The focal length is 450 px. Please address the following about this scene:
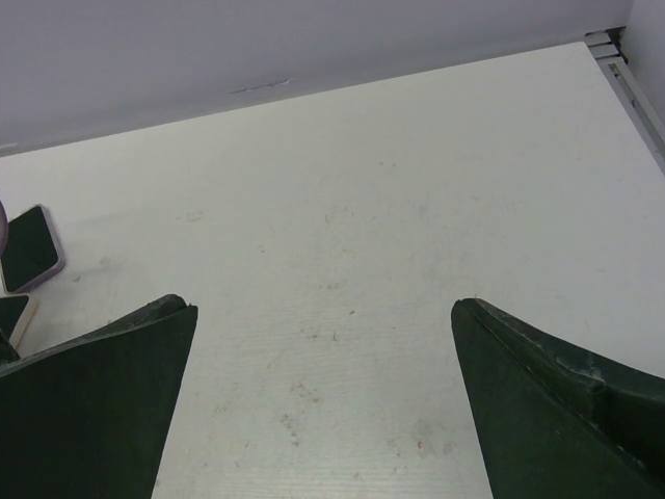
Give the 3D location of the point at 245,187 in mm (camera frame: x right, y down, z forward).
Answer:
(-109, -77, 565)

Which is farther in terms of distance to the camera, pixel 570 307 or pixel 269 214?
pixel 269 214

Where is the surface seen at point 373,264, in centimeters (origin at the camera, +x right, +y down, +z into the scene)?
(4.1, 1.5, 45.4)

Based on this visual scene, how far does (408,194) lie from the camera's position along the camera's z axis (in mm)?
497

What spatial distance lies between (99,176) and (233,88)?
238 millimetres

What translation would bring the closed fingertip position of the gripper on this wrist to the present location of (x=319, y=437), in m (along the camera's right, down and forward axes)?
(-0.007, 0.135, 0.217)

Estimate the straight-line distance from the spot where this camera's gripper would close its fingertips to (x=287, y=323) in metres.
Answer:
0.294

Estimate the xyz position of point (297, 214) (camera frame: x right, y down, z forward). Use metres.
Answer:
(-0.040, -0.040, 0.519)

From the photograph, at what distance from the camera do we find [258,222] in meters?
0.524

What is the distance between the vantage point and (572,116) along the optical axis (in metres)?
0.509

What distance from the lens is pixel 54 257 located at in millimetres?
558

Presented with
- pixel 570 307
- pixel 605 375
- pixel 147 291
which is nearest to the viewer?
pixel 605 375

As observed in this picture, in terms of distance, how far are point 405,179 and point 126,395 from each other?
44.6 centimetres

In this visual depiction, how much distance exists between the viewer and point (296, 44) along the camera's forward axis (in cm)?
63.0

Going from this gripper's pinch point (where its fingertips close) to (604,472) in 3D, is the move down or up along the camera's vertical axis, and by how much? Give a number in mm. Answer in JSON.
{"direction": "down", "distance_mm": 17}

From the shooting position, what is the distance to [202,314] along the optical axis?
1.528 feet

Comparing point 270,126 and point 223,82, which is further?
point 223,82

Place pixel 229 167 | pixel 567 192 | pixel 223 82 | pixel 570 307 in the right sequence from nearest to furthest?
pixel 570 307
pixel 567 192
pixel 229 167
pixel 223 82

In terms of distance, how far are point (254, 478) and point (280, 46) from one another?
0.544 meters

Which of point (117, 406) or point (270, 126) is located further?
point (270, 126)

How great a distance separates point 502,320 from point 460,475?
0.264m

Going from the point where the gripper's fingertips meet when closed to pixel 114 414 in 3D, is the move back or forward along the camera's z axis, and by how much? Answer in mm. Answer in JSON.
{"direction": "back", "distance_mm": 53}

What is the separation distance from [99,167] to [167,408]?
63.9 centimetres

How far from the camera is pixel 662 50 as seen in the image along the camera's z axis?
1.674ft

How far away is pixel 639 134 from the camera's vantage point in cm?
47.7

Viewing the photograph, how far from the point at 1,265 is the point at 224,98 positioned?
38.5cm

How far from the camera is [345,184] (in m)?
0.528
